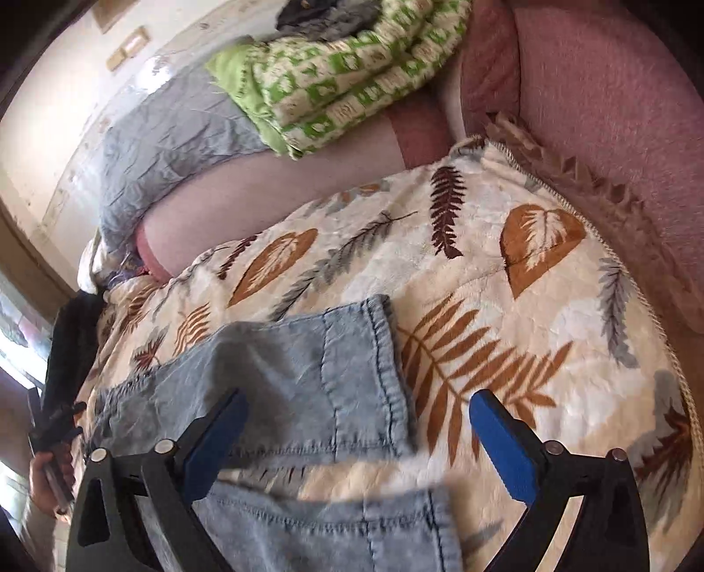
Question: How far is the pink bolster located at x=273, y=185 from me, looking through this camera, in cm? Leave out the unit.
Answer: 44.8

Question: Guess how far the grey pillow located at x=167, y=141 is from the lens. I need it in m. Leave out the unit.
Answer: 0.353

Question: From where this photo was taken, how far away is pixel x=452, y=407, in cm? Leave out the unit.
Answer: 19.0

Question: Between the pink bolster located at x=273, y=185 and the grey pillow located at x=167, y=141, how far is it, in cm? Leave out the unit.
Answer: 25.5

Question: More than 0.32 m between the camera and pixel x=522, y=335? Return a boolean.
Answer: False

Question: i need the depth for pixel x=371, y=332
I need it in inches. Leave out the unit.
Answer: 9.3

